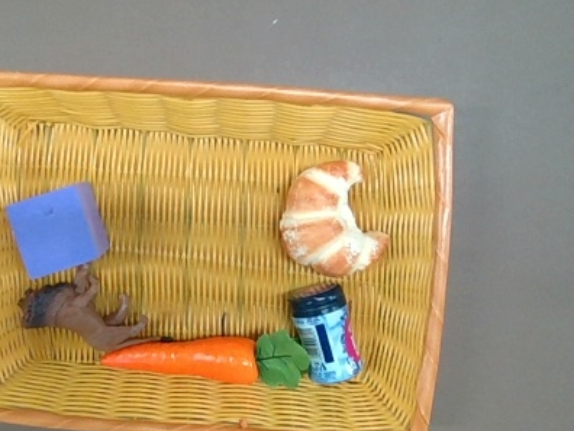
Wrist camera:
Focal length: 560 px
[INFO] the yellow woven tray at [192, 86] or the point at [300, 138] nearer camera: the yellow woven tray at [192, 86]
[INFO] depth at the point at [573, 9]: 51.8 cm
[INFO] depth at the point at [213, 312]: 50.1 cm
